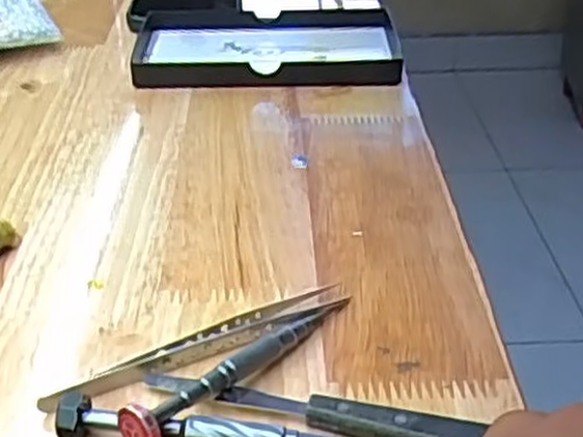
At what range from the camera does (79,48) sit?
0.601 meters

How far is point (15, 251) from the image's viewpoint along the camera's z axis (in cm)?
38.0

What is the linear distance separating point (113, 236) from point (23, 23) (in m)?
0.266

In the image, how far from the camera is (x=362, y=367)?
1.032 feet

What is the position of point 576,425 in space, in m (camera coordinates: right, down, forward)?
(0.060, 0.044, 0.172)

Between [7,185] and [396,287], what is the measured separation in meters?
0.217

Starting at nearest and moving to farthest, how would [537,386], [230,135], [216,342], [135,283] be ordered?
[216,342], [135,283], [230,135], [537,386]

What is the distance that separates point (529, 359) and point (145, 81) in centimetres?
104.4

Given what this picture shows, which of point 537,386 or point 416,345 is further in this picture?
point 537,386

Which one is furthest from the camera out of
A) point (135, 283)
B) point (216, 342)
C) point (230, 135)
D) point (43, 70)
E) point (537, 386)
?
point (537, 386)

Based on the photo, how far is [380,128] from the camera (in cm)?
48.6

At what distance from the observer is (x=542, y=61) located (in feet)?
8.269

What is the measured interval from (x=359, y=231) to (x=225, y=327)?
10.2 centimetres

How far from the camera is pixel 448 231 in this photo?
0.396 metres

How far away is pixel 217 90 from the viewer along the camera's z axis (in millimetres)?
536

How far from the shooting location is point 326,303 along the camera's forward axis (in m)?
0.341

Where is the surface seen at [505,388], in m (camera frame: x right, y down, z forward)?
(0.081, 0.064, 0.306)

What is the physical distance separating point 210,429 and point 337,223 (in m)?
0.156

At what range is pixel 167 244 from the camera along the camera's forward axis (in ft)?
1.261

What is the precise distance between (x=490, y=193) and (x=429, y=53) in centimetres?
59.8

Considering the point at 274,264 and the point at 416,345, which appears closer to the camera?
the point at 416,345

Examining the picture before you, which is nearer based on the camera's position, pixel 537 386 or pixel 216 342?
pixel 216 342

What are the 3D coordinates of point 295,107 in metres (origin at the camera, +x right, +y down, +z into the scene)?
(0.002, -0.069, 0.515)
